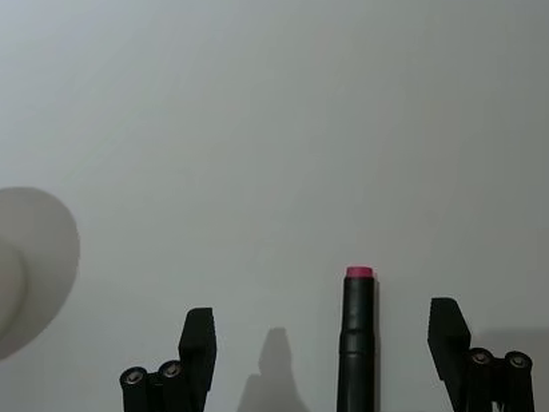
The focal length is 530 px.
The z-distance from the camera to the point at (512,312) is 25.3 cm.
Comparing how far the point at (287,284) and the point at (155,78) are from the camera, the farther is the point at (155,78).
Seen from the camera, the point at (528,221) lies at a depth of 26.6 cm.
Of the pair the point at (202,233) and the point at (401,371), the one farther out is the point at (202,233).
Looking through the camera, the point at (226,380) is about 26.3 cm away.
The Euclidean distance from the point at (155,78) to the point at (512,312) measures 24.6 cm.
